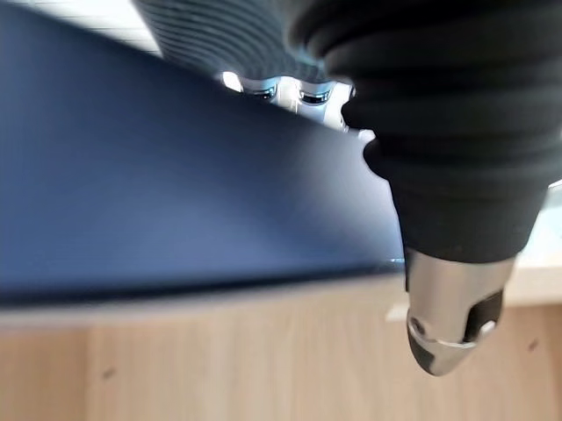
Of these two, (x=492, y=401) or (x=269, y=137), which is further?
(x=492, y=401)

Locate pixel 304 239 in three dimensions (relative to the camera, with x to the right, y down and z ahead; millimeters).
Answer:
(5, 4, 82)

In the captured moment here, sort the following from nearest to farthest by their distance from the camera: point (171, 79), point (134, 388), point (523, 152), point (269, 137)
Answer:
point (523, 152), point (171, 79), point (269, 137), point (134, 388)

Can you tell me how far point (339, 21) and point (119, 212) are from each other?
0.199ft

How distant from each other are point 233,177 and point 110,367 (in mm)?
476

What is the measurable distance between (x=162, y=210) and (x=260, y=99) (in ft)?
0.196

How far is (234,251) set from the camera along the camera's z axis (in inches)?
2.74

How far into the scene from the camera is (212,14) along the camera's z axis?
88 mm

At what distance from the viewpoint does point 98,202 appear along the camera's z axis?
0.060m

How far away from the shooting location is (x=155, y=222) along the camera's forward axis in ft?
0.204

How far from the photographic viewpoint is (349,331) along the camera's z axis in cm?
45.6

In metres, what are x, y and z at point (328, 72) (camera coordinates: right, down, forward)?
(0.009, -0.034, 0.062)

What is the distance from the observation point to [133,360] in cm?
41.8

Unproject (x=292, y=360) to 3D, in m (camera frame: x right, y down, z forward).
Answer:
(0.009, 0.215, 0.437)

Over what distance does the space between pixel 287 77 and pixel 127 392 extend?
487 mm

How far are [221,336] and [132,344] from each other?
13.5cm

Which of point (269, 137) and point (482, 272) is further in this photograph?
point (269, 137)

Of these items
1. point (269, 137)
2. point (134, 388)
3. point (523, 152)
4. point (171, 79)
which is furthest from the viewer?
point (134, 388)

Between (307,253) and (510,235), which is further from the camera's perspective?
(307,253)

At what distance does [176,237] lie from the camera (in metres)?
0.063

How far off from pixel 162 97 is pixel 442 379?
0.544 meters

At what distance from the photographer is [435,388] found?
439 mm

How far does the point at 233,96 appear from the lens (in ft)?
0.299
